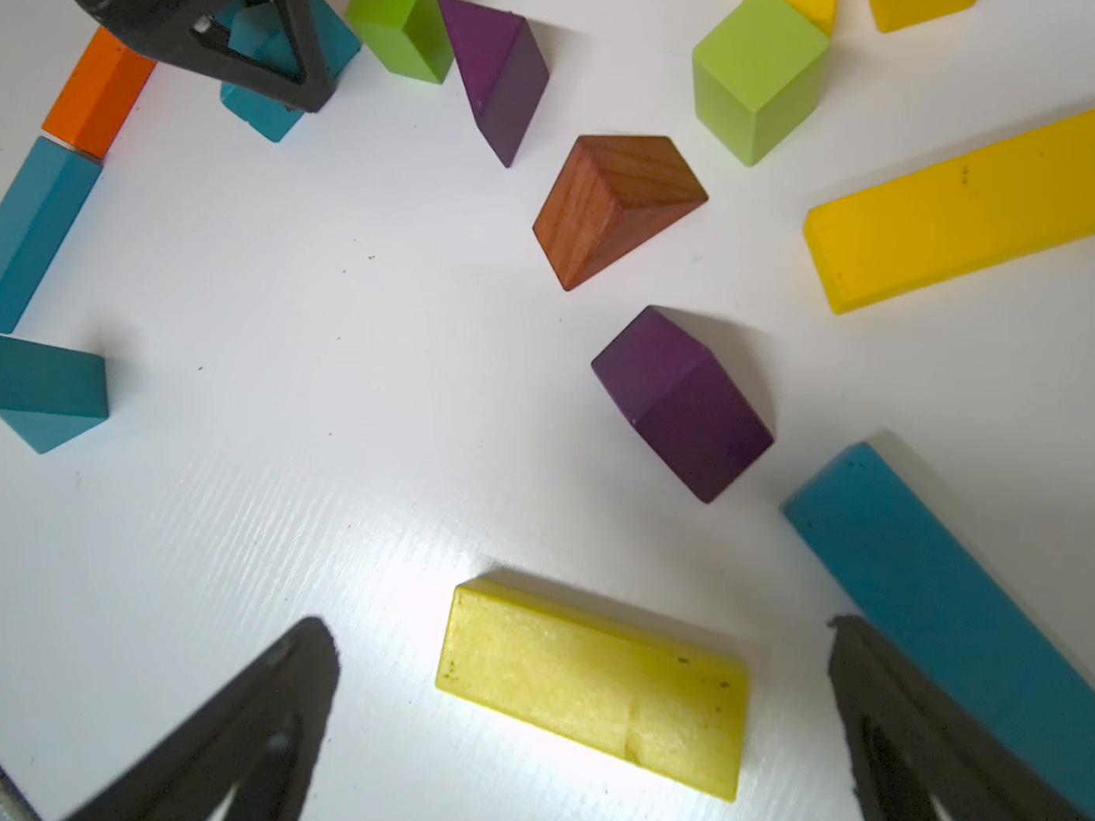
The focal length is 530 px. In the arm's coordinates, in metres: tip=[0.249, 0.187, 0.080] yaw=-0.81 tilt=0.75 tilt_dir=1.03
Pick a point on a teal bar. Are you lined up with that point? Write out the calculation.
Teal bar: pixel (970, 622)
Spot straight below the gripper: (631, 586)
Error right in the image ≈ 0.088 m
Error up in the image ≈ -0.002 m
Image right, in the arm's axes = (cos(yaw), sin(yaw)) = (cos(-0.81), sin(-0.81)) = (0.689, -0.724)
Image up, in the arm's axes = (-sin(yaw), cos(yaw)) = (0.724, 0.689)
Move = error right · image right + error up · image up = 0.088 · (0.689, -0.724) + (-0.002) · (0.724, 0.689) = (0.059, -0.065) m
New position = tip + move = (0.249, 0.187) + (0.059, -0.065) = (0.308, 0.122) m
Distance to move = √(0.059² + (-0.065)²) = 0.088 m
Lined up (within 0.02 m)? 0.088 ≥ 0.02, so no
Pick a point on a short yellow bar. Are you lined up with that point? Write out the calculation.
Short yellow bar: pixel (593, 692)
Spot straight below the gripper: (631, 586)
Error right in the image ≈ -0.009 m
Error up in the image ≈ -0.026 m
Image right, in the arm's axes = (cos(yaw), sin(yaw)) = (cos(-0.81), sin(-0.81)) = (0.689, -0.724)
Image up, in the arm's axes = (-sin(yaw), cos(yaw)) = (0.724, 0.689)
Move = error right · image right + error up · image up = -0.009 · (0.689, -0.724) + (-0.026) · (0.724, 0.689) = (-0.025, -0.011) m
New position = tip + move = (0.249, 0.187) + (-0.025, -0.011) = (0.224, 0.176) m
Distance to move = √((-0.025)² + (-0.011)²) = 0.027 m
Lined up (within 0.02 m)? 0.027 ≥ 0.02, so no
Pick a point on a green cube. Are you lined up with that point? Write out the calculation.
Green cube: pixel (755, 73)
Spot straight below the gripper: (631, 586)
Error right in the image ≈ 0.045 m
Error up in the image ≈ 0.141 m
Image right, in the arm's axes = (cos(yaw), sin(yaw)) = (cos(-0.81), sin(-0.81)) = (0.689, -0.724)
Image up, in the arm's axes = (-sin(yaw), cos(yaw)) = (0.724, 0.689)
Move = error right · image right + error up · image up = 0.045 · (0.689, -0.724) + 0.141 · (0.724, 0.689) = (0.133, 0.065) m
New position = tip + move = (0.249, 0.187) + (0.133, 0.065) = (0.382, 0.252) m
Distance to move = √(0.133² + 0.065²) = 0.148 m
Lined up (within 0.02 m)? 0.148 ≥ 0.02, so no
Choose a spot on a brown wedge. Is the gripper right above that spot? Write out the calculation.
Brown wedge: pixel (615, 210)
Spot straight below the gripper: (631, 586)
Error right in the image ≈ 0.001 m
Error up in the image ≈ 0.105 m
Image right, in the arm's axes = (cos(yaw), sin(yaw)) = (cos(-0.81), sin(-0.81)) = (0.689, -0.724)
Image up, in the arm's axes = (-sin(yaw), cos(yaw)) = (0.724, 0.689)
Move = error right · image right + error up · image up = 0.001 · (0.689, -0.724) + 0.105 · (0.724, 0.689) = (0.077, 0.072) m
New position = tip + move = (0.249, 0.187) + (0.077, 0.072) = (0.326, 0.259) m
Distance to move = √(0.077² + 0.072²) = 0.105 m
Lined up (within 0.02 m)? 0.105 ≥ 0.02, so no
